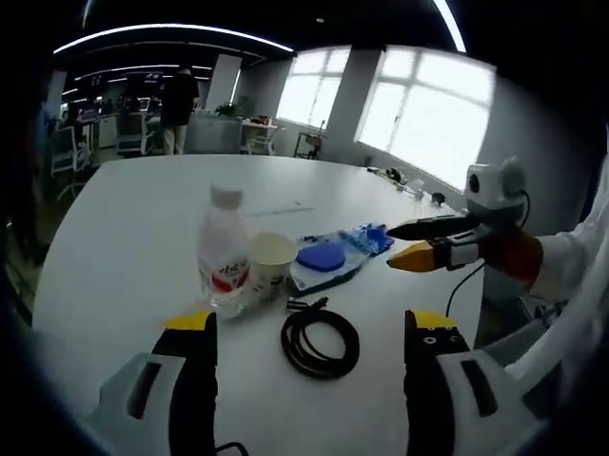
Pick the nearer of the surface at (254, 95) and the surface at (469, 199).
The surface at (469, 199).

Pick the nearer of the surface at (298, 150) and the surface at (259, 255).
The surface at (259, 255).

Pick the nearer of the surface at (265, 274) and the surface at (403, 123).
The surface at (265, 274).

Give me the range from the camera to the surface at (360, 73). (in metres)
2.40 meters.

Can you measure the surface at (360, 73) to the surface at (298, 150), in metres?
1.74 meters.

